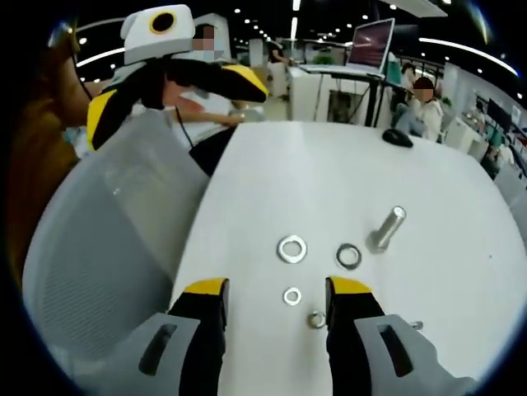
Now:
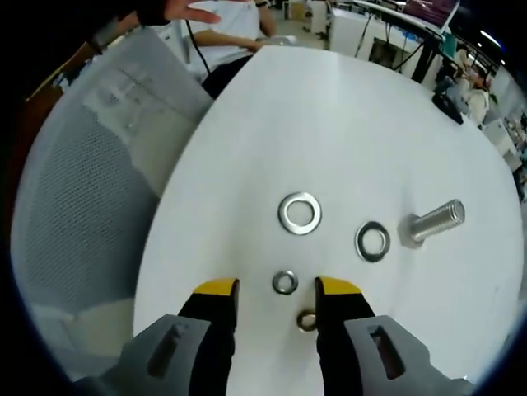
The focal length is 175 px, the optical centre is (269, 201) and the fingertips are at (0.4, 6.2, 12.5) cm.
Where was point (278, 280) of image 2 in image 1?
[286, 295]
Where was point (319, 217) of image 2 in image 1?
[306, 248]
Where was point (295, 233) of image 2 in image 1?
[291, 262]
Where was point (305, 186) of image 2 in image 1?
[292, 230]
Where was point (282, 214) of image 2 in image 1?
[280, 252]
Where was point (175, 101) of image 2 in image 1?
[174, 177]
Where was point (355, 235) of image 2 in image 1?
[334, 255]
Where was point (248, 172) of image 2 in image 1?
[249, 229]
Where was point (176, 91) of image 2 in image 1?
[174, 167]
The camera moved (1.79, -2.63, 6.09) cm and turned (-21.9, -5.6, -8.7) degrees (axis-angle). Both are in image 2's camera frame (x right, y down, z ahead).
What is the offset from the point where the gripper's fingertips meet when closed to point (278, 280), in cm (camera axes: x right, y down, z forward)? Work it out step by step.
Same point in image 1: (286, 295)
Lens distortion: too large to triangulate
Estimated depth ≈ 12.3 cm
Right of the camera ≈ 0.7 cm
Down from the camera ≈ 6.0 cm
From the fingertips = (right, down, depth) − fingertips = (0.7, 6.0, 12.3) − (0.4, 6.2, 12.5) = (0.3, -0.2, -0.2) cm
Is that point where the fingertips would close? yes
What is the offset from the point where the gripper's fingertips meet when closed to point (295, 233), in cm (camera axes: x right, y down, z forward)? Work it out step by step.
Same point in image 1: (291, 262)
Lens distortion: too large to triangulate
Estimated depth ≈ 13.5 cm
Right of the camera = (x − centre x) × depth / focal length = (295 − 269) × 13.5 / 175 = 2.0 cm
Down from the camera = (y − centre y) × depth / focal length = (233 − 201) × 13.5 / 175 = 2.5 cm
From the fingertips = (right, down, depth) − fingertips = (2.0, 2.5, 13.5) − (0.4, 6.2, 12.5) = (1.6, -3.7, 1.0) cm
Is that point where the fingertips would close? no
